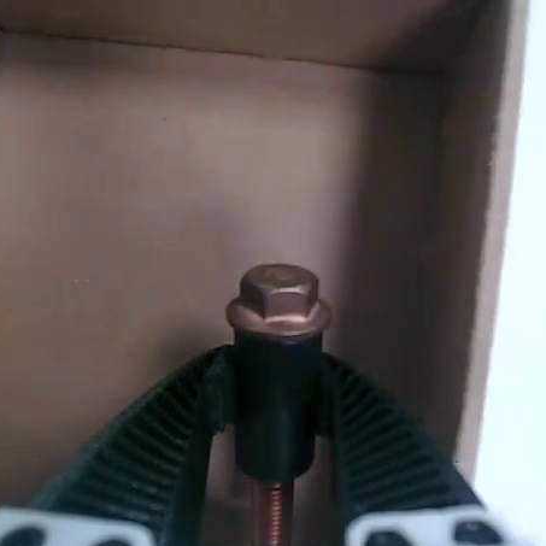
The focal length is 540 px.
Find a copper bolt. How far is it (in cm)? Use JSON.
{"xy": [270, 499], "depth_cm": 13.8}
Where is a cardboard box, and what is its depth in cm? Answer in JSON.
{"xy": [104, 157], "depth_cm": 18.0}
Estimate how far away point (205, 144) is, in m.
0.177
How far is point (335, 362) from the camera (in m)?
0.131
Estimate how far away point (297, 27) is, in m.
0.157
